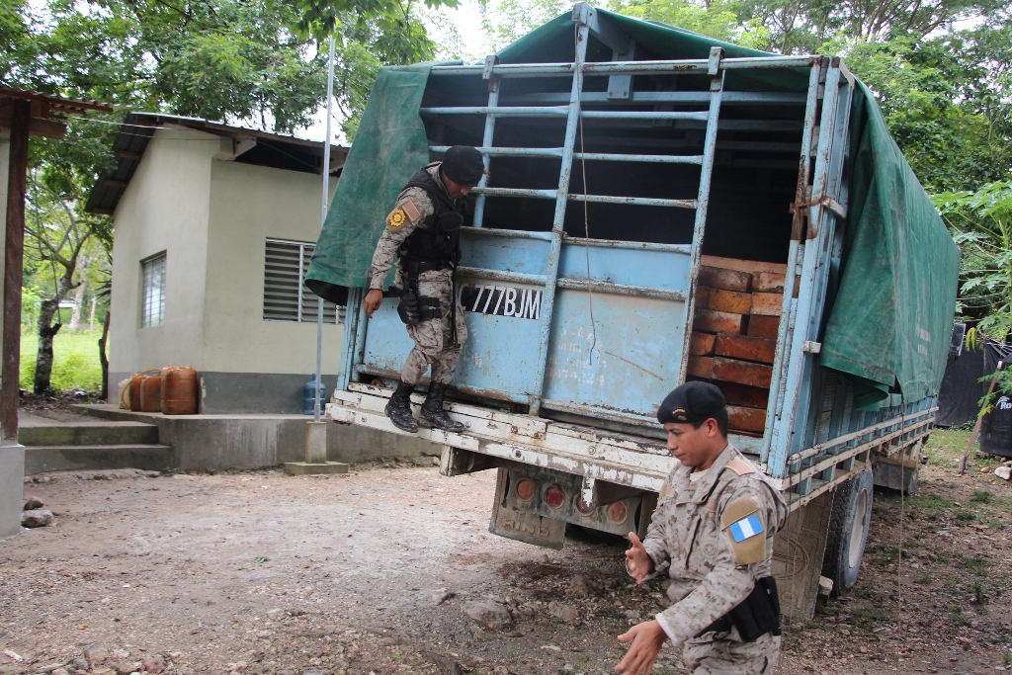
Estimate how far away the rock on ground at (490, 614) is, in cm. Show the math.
Edge pixels: (463, 603), (513, 625)
Actual size ≈ 28.7 cm
Size in the image = sqrt((513 - 463)^2 + (625 - 603)^2) = 55 px
Focal length ≈ 770 px
Depth = focal length * actual size / size in the image = 770 * 28.7 / 55 = 401.8 cm
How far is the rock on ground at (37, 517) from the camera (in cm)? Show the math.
Edge pixels: (21, 519), (53, 516)
Actual size ≈ 23.9 cm
Size in the image = sqrt((53 - 21)^2 + (519 - 516)^2) = 32 px
Depth = focal length * actual size / size in the image = 770 * 23.9 / 32 = 575.1 cm
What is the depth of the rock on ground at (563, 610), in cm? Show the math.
Edge pixels: (547, 608), (579, 616)
Actual size ≈ 18.1 cm
Size in the image = sqrt((579 - 547)^2 + (616 - 608)^2) = 33 px
Depth = focal length * actual size / size in the image = 770 * 18.1 / 33 = 422.3 cm
